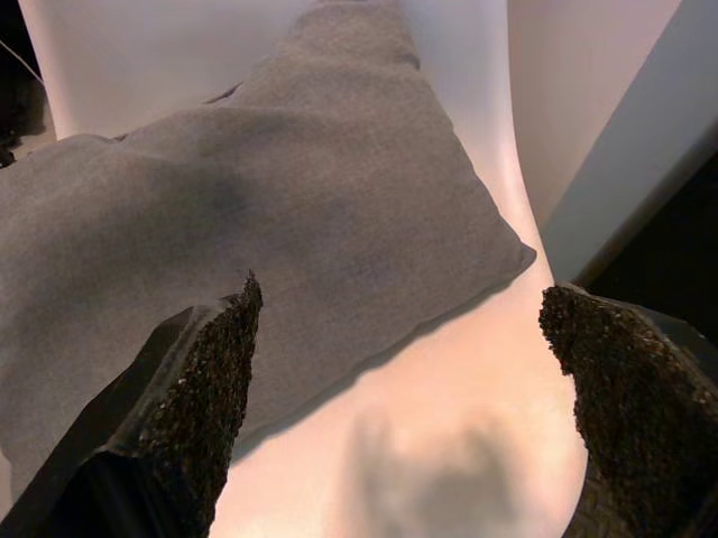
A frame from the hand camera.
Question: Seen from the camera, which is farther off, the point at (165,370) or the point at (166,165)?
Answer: The point at (166,165).

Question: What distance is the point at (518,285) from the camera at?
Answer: 15.2 in.

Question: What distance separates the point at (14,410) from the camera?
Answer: 10.5 in.

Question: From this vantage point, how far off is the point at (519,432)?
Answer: 13.2 in.

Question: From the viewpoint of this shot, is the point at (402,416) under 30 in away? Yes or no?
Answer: Yes.

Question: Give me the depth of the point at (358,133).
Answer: 11.9 in.

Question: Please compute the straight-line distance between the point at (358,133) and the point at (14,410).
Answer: 10.6 in.

